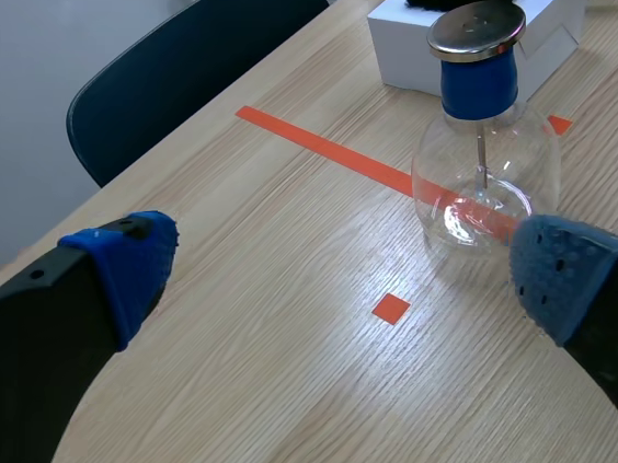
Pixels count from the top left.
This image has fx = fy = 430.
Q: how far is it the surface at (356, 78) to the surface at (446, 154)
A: Approximately 11.0 inches.
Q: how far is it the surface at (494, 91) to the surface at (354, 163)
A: Approximately 7.7 inches.
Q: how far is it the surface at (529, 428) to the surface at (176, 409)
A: Approximately 9.1 inches.
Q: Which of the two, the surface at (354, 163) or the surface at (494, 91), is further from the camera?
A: The surface at (354, 163) lies farther out.
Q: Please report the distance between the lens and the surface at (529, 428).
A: Roughly 9.3 inches from the viewpoint.
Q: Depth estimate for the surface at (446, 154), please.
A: 10.3 inches.
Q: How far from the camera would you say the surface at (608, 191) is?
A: Around 12.4 inches.
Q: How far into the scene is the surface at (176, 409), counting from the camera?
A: That's 12.2 inches.
